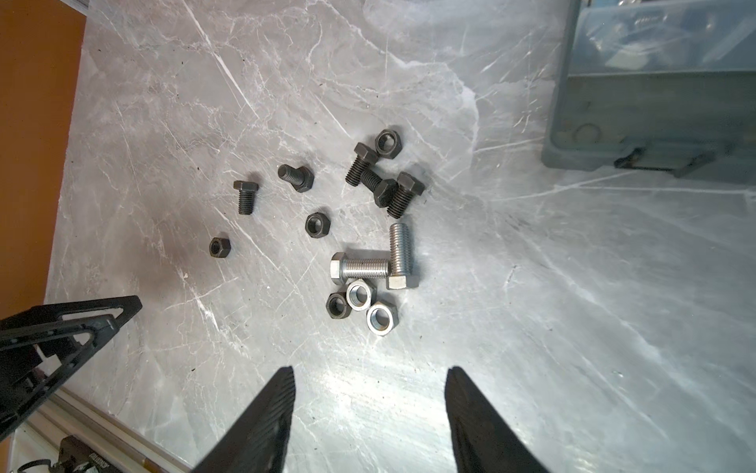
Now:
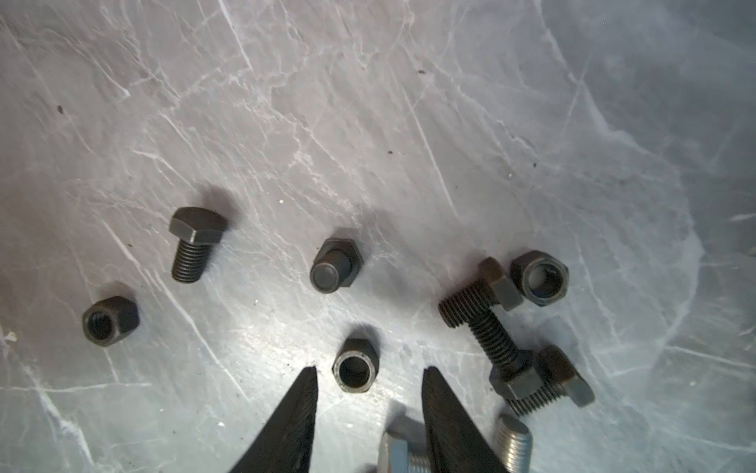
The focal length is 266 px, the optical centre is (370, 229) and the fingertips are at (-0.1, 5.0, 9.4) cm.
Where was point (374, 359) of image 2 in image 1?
[323, 218]
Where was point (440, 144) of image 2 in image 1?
[335, 109]
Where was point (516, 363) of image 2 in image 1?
[381, 186]
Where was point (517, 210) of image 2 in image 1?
[375, 120]
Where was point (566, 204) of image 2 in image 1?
[396, 106]
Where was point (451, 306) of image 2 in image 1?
[349, 174]
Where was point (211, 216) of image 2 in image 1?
[251, 182]
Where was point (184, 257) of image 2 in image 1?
[242, 200]
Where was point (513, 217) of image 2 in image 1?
[374, 124]
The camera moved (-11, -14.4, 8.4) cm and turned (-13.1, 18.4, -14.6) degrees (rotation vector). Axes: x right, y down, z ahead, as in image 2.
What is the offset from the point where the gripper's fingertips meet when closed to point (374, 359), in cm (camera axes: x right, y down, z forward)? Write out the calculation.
Same point in image 1: (323, 218)
Lens distortion: small
Without the rotation = (323, 218) rotated by (13.1, -18.4, 14.6) degrees = (236, 124)
Parallax in y = 124 − 359 = -235 px
Pixels from centre = 124 − 229 = -105 px
Depth = (focal length × move down − pixels from centre × move ahead) / parallax = (266 × (-14.4) − (-105) × 8.4) / (-235) = (-3830.4 − (-882)) / (-235) = -2948.4 / (-235) = 12.5 cm
Right of the camera ≈ 0.2 cm
Down from the camera ≈ 5.7 cm
Offset = (right, down, depth) − fingertips = (0.2, 5.7, 12.5) − (-0.1, 5.0, 9.4) = (0.3, 0.7, 3.1) cm
Would closing now pinch that exact spot? no
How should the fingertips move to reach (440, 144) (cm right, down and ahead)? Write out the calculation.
Same point in image 1: (335, 109)
Lens distortion: small
Without the rotation = (335, 109) rotated by (13.1, -18.4, 14.6) degrees = (278, -9)
Parallax in x = 278 − 440 = -162 px
Pixels from centre = 278 − 370 = -92 px
Depth = (focal length × move right − pixels from centre × move ahead) / parallax = (266 × (-11) − (-92) × 8.4) / (-162) = (-2926 − (-772.8)) / (-162) = -2153.2 / (-162) = 13.3 cm
Right of the camera ≈ 3.5 cm
Down from the camera ≈ -4.0 cm
Offset = (right, down, depth) − fingertips = (3.5, -4.0, 13.3) − (-0.1, 5.0, 9.4) = (3.6, -9.0, 3.9) cm
Would closing now pinch that exact spot? no
